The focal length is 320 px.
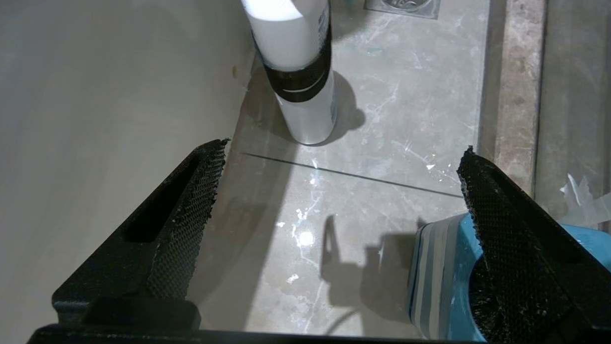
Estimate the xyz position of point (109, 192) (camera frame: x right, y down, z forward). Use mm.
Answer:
(-144, 15, 238)

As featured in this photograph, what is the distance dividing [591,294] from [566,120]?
378mm

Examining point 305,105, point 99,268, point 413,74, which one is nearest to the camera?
point 99,268

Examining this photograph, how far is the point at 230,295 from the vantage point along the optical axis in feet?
1.24

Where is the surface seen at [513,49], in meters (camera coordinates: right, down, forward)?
(0.251, -0.148, 0.379)

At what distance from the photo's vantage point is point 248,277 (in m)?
0.38

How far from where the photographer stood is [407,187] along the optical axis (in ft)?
1.29

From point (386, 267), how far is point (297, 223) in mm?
117

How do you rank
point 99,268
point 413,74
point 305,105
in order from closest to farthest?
point 99,268, point 305,105, point 413,74

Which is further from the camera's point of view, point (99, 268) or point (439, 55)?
point (439, 55)

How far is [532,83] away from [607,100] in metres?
0.11

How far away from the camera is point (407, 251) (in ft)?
1.23

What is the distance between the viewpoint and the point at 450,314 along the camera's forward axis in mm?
200

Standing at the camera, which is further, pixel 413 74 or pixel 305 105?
pixel 413 74

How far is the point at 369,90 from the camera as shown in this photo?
433mm

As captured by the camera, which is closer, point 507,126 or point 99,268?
point 99,268

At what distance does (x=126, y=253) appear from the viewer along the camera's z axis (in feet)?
0.24

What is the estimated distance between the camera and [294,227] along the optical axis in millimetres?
391

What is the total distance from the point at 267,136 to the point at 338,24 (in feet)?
0.65

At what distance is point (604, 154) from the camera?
36.9 centimetres

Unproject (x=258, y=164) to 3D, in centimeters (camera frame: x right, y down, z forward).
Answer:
(-6.0, -1.0, 41.2)

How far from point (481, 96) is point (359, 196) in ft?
0.69

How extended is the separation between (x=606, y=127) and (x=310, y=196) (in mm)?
368
